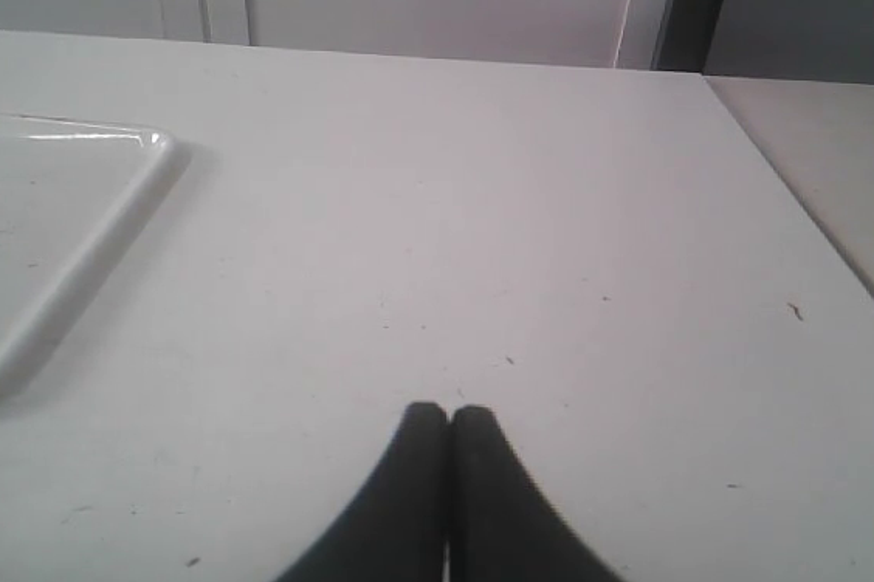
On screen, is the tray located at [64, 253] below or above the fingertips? The tray located at [64, 253] appears above the fingertips in the picture.
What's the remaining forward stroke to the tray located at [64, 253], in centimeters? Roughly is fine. 30 cm along the approach axis.
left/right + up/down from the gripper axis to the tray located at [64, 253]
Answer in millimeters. Go 209 mm left and 72 mm down.
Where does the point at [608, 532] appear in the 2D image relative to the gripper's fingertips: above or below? In the 2D image, the point at [608, 532] is below the gripper's fingertips.
